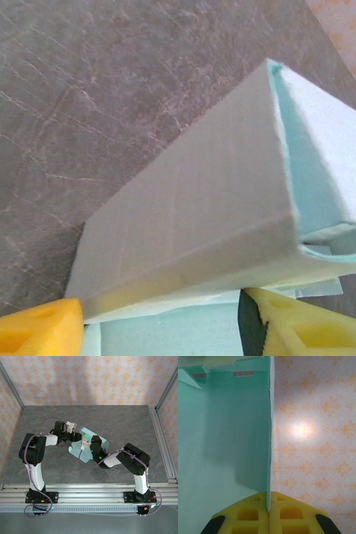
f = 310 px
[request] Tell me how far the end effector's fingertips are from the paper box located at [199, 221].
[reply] Looks like 3.7 centimeters.
